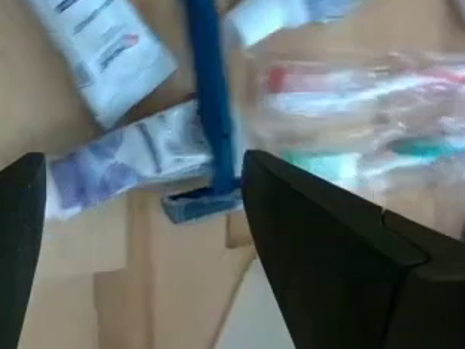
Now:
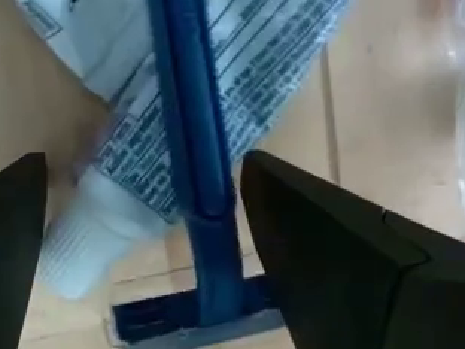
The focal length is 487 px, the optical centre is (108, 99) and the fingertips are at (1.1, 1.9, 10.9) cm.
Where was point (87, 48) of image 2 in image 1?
[103, 96]
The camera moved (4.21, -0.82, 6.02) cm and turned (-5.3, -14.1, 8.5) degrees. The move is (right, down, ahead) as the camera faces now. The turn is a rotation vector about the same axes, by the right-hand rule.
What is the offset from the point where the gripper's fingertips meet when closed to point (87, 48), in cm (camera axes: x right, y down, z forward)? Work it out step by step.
Match in image 1: (103, 96)
Lens distortion: small
Without the rotation = (103, 96) rotated by (5.3, 14.1, -8.5) degrees = (221, 42)
Parallax in x = 221 − 87 = 134 px
Pixels from centre = 221 − 108 = 113 px
Depth = (focal length × move right − pixels from centre × move ahead) ÷ parallax = (487 × 4.21 − 113 × 6.02) ÷ 134 = (2050.27 − 680.26) ÷ 134 = 1370.01 ÷ 134 = 10.2 cm
Right of the camera = (x − centre x) × depth ÷ focal length = (87 − 108) × 10.2 ÷ 487 = -0.4 cm
Down from the camera = (y − centre y) × depth ÷ focal length = (48 − 99) × 10.2 ÷ 487 = -1.1 cm
Offset = (right, down, depth) − fingertips = (-0.4, -1.1, 10.2) − (1.1, 1.9, 10.9) = (-1.5, -3.0, -0.7) cm
Would the fingertips close on that exact spot? no
